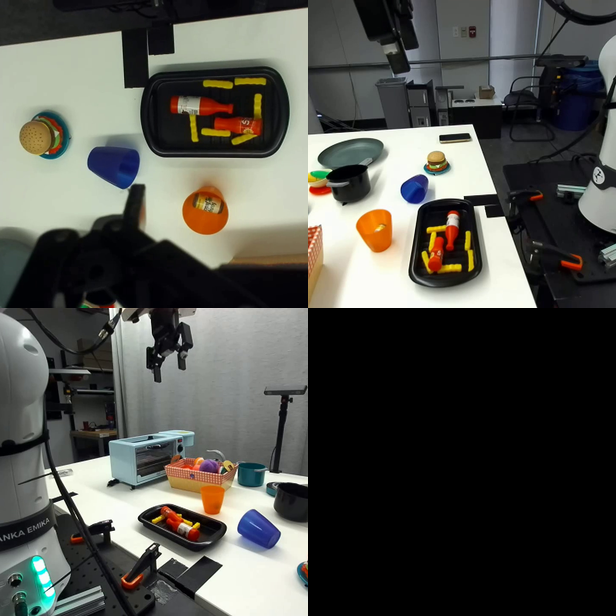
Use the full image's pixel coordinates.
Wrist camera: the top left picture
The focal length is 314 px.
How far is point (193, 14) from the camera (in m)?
0.625
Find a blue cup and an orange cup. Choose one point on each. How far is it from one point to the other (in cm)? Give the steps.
Blue cup: pixel (113, 166), depth ~ 56.6 cm
Orange cup: pixel (204, 222), depth ~ 54.9 cm
Offset in the image plane ~ 19.0 cm
Depth offset = 56.6 - 54.9 = 1.7 cm
Straight-line distance = sqrt(offset in the image plane**2 + depth offset**2) = sqrt(19.0**2 + 1.7**2) = 19.1 cm
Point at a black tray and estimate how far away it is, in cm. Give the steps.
Position in the image: (170, 132)
Edge pixels: (140, 112), (289, 112)
Size in pixels = 289 - 140 = 149 px
Real size ~ 26.0 cm
Depth = focal length * real size / size in pixels = 314 * 26.0 / 149 = 54.8 cm
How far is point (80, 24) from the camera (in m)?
1.403
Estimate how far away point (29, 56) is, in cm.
64.2
